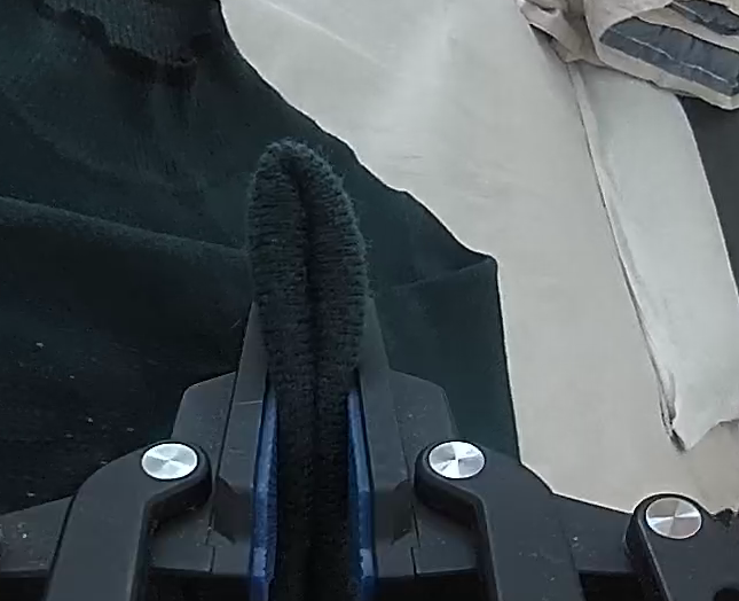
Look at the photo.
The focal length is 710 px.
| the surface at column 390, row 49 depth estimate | 483mm |
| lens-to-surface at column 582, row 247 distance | 767mm |
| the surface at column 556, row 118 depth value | 842mm |
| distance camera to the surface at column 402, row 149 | 453mm |
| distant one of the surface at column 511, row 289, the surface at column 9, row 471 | the surface at column 511, row 289 |
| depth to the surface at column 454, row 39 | 611mm |
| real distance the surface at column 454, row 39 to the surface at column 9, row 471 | 551mm |
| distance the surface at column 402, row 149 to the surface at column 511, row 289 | 156mm |
